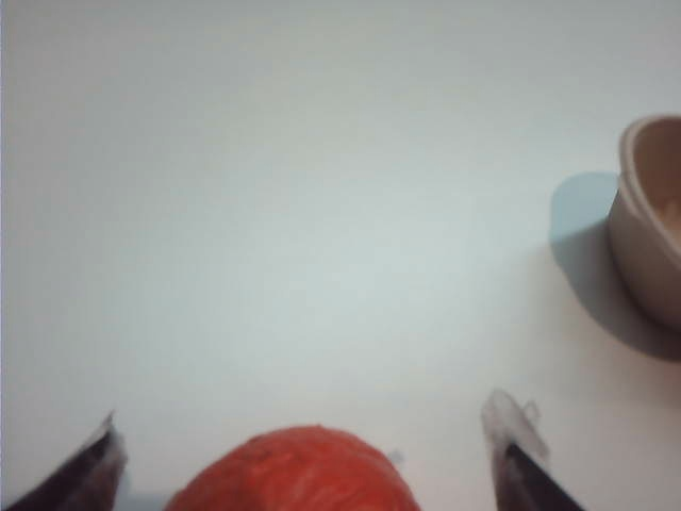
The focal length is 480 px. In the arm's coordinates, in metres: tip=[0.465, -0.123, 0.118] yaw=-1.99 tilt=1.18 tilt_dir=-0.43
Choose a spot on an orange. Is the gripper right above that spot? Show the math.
Orange: at (299, 473)
Where the gripper would land: (303, 474)
Gap right in the image ~ 0.000 m
Gap up in the image ~ 0.000 m
Image right, in the arm's axes = (cos(yaw), sin(yaw)) = (cos(-1.99), sin(-1.99)) = (-0.407, -0.913)
Image up, in the arm's axes = (-sin(yaw), cos(yaw)) = (0.913, -0.407)
Move = gap right * image right + gap up * image up = 0.000 * (-0.407, -0.913) + 0.000 * (0.913, -0.407) = (0.000, 0.000) m
Goal = tip + move = (0.465, -0.123) + (0.000, 0.000) = (0.465, -0.123) m
Distance to move = sqrt(0.000**2 + 0.000**2) = 0.000 m
Lined up (within 0.02 m)? 0.000 < 0.02, so yes
